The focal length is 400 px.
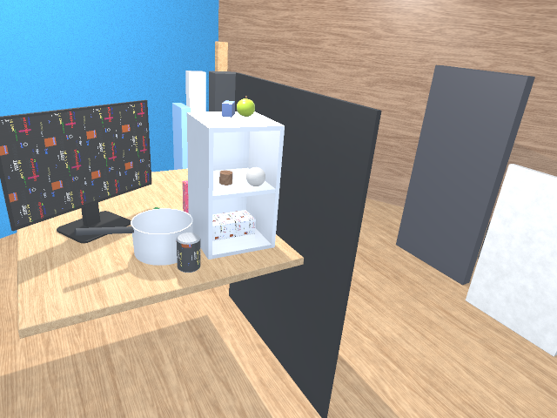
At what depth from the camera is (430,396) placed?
81.32 inches

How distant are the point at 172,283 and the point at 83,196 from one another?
505 millimetres

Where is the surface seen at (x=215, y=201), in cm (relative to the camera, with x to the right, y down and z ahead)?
(-24.6, -2.9, 154.1)

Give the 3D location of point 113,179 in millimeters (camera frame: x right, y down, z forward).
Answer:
(-626, -111, 1503)

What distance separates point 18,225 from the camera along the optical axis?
1.24 m

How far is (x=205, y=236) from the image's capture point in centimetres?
133.4

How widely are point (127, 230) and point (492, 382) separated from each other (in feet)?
6.89

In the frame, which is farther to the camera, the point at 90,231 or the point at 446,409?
the point at 446,409

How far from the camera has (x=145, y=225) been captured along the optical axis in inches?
55.14

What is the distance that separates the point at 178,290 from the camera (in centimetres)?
118.2

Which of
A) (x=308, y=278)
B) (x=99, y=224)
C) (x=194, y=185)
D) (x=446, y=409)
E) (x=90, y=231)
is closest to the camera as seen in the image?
(x=90, y=231)

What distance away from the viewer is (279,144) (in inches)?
51.00

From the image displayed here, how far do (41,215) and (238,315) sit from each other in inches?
59.16

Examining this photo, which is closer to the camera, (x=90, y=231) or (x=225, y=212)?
(x=90, y=231)

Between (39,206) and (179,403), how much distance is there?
1.18m

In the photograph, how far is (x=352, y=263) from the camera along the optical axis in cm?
154.5

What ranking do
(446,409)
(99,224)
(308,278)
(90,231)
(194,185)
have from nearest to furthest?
1. (90,231)
2. (194,185)
3. (99,224)
4. (308,278)
5. (446,409)

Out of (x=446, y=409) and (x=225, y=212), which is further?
(x=446, y=409)

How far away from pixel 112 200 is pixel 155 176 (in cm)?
35.6

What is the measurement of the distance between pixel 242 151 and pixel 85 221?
63.6 centimetres

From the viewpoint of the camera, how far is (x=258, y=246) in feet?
4.66

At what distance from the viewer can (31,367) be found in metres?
2.04

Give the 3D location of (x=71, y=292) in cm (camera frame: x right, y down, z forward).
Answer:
(-58.9, 23.7, 112.8)
